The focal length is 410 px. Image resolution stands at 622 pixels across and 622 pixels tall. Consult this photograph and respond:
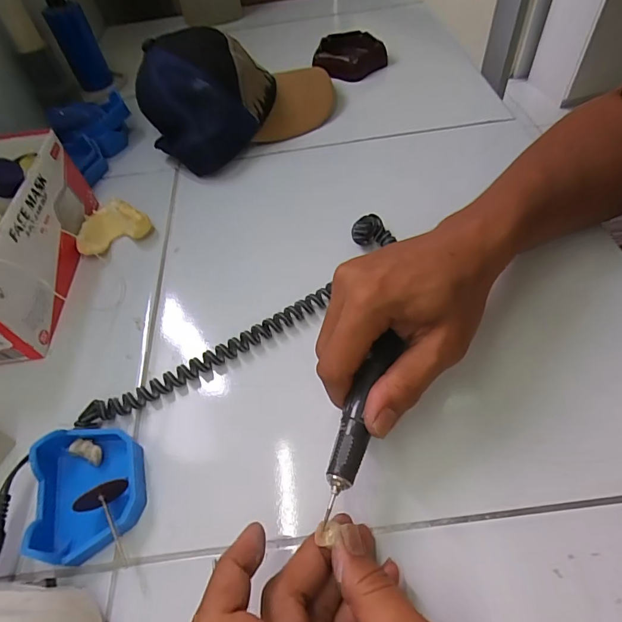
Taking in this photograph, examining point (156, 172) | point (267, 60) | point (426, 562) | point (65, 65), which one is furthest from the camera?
point (267, 60)

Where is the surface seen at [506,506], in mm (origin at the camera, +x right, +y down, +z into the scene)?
(116, 116, 241)

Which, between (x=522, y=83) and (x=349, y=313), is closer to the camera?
(x=349, y=313)

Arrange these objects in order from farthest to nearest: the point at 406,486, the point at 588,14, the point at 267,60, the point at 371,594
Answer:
the point at 588,14 > the point at 267,60 > the point at 406,486 > the point at 371,594

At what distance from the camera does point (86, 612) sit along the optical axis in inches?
8.25

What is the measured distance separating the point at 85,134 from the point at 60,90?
5.36 inches

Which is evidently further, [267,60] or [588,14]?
[588,14]

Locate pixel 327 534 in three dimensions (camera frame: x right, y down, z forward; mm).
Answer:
(8, 116, 211)

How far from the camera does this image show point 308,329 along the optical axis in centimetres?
32.8

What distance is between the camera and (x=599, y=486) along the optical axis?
0.797 feet

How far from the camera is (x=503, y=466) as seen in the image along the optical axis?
0.254 m

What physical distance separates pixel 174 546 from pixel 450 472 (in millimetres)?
175

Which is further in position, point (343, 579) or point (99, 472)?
point (99, 472)

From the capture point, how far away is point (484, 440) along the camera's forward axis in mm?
264

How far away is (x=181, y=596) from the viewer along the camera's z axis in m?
0.229

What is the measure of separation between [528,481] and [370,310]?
0.475 feet

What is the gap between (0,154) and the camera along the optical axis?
0.398 metres

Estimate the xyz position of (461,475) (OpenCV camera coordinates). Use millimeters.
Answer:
(93, 102, 252)

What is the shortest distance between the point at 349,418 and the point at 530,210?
186mm

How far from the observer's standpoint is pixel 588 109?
1.133 feet

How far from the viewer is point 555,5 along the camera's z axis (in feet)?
6.341

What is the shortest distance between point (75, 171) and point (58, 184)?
0.049 metres

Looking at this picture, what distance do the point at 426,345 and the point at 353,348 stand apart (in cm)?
4.3
